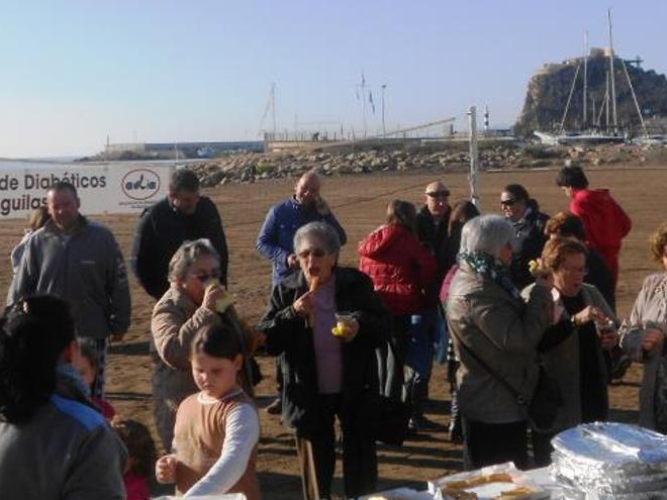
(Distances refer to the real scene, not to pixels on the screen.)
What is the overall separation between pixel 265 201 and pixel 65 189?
26757 millimetres

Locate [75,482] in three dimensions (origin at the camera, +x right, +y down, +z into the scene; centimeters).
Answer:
(-68, 61, 301)

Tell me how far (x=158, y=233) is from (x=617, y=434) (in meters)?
4.54

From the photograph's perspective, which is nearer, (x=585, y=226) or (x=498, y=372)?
(x=498, y=372)

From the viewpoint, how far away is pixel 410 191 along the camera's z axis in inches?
1366

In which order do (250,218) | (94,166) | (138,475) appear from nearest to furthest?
(138,475)
(94,166)
(250,218)

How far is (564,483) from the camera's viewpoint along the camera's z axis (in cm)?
391

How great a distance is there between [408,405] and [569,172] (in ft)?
8.93

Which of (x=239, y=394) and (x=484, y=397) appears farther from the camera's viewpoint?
(x=484, y=397)

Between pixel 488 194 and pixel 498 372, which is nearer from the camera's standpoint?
pixel 498 372

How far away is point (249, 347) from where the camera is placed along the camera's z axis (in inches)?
213

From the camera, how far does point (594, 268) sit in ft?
24.5

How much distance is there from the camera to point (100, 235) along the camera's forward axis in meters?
7.11

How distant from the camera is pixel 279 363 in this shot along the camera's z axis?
606 cm

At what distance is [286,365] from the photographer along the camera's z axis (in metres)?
5.97

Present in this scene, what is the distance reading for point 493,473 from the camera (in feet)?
14.5

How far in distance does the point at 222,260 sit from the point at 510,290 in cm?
353

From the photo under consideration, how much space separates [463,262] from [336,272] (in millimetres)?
923

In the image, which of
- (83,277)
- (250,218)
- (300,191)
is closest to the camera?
(83,277)

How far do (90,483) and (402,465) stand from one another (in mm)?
4900

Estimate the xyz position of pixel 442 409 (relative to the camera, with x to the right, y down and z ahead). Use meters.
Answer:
(0.88, 1.29, 9.23)

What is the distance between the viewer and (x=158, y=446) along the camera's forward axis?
8200 millimetres

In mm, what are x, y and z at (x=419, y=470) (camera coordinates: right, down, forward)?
(571, 1456, 7568)
